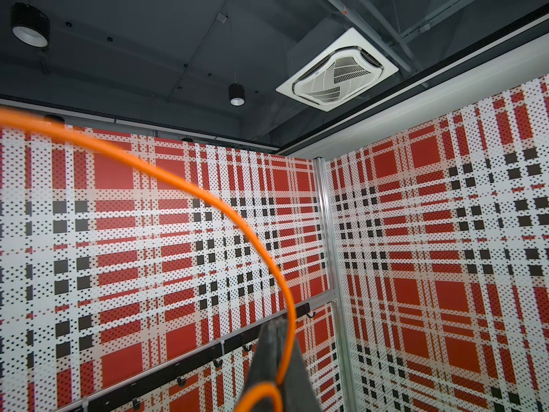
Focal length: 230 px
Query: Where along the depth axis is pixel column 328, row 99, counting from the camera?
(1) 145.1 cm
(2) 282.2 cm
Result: (2)
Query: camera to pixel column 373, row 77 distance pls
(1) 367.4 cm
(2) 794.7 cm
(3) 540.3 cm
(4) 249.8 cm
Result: (4)
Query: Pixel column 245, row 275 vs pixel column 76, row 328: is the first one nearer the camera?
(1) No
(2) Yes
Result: (1)
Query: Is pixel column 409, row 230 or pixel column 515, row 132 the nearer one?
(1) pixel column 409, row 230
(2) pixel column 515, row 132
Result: (2)
